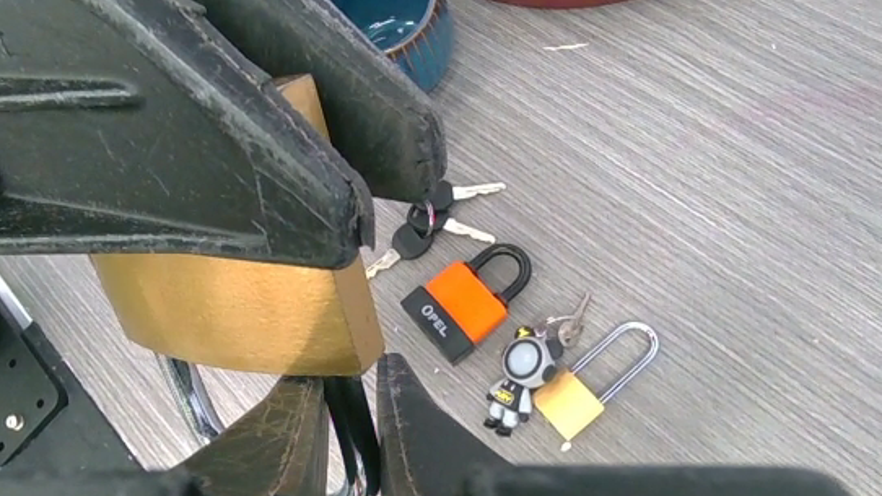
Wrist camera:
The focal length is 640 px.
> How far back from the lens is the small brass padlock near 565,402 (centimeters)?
32.7 centimetres
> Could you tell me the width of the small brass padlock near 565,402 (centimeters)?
2.4 centimetres
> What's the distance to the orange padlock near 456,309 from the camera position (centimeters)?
34.6 centimetres
